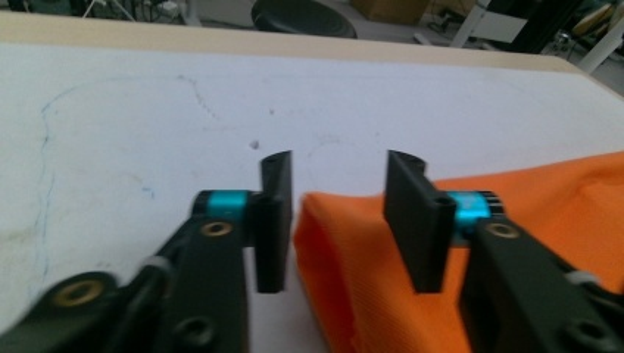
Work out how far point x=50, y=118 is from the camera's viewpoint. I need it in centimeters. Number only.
14.9

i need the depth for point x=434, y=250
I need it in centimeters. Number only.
7.9

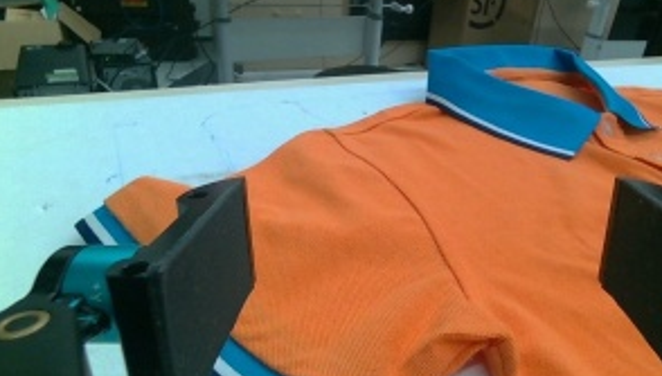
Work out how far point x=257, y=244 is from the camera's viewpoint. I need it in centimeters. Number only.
20.7

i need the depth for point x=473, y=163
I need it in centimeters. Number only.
29.7

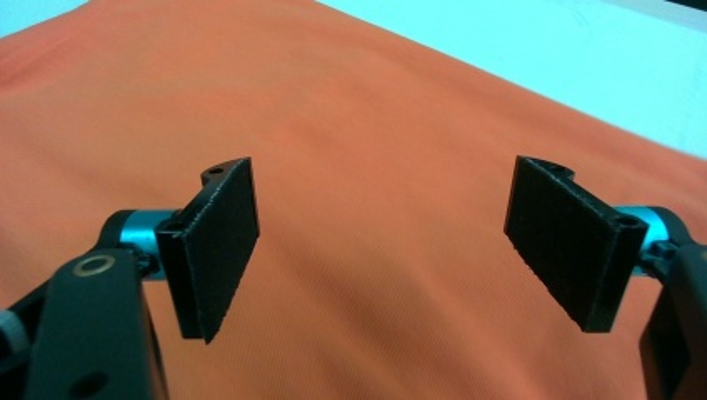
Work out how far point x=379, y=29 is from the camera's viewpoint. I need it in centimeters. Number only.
26.0

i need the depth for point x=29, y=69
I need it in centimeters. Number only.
22.7

